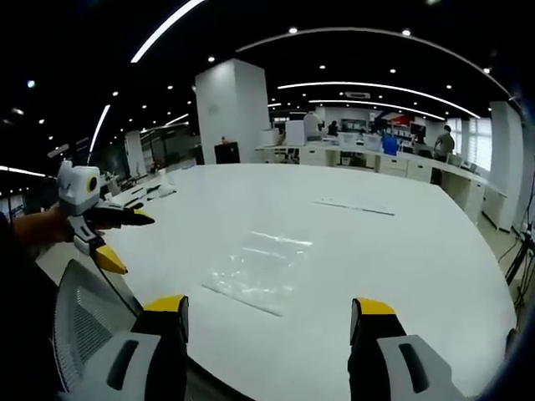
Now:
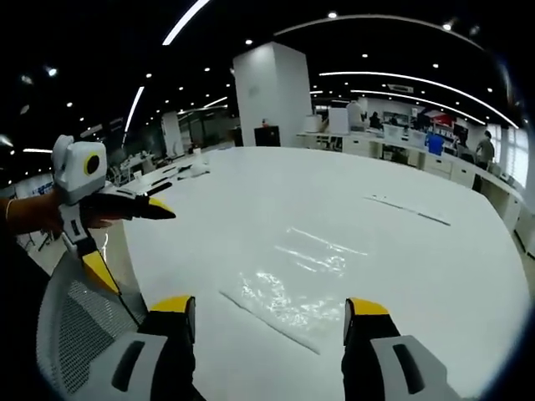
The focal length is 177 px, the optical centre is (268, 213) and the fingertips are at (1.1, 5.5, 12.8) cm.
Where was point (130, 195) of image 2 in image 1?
[119, 207]
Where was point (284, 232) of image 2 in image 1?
[247, 236]
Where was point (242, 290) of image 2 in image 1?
[218, 280]
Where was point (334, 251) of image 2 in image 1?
[290, 246]
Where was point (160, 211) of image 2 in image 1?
[144, 219]
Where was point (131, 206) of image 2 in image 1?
[120, 217]
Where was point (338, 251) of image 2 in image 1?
[293, 245]
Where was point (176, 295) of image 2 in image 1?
[169, 295]
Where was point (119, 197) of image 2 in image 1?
[111, 210]
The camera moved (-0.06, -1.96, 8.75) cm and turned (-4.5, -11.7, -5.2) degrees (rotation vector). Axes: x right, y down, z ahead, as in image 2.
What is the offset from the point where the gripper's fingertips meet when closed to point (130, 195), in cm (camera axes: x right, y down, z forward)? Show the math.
In image 1: (119, 207)
Lens distortion: too large to triangulate
Depth by eye ≈ 20.0 cm
Right of the camera ≈ -20.1 cm
Down from the camera ≈ -2.7 cm
Offset = (right, down, depth) - fingertips = (-20.1, -2.7, 20.0) - (1.1, 5.5, 12.8) = (-21.2, -8.2, 7.2) cm
Would the fingertips close on that exact spot? no
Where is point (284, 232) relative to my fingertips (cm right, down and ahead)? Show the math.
In image 1: (247, 236)
Lens distortion: too large to triangulate
Depth by eye ≈ 37.2 cm
Right of the camera ≈ 3.5 cm
Down from the camera ≈ 4.1 cm
Offset = (right, down, depth) - fingertips = (3.5, 4.1, 37.2) - (1.1, 5.5, 12.8) = (2.4, -1.4, 24.4) cm
Would the fingertips close on that exact spot? no
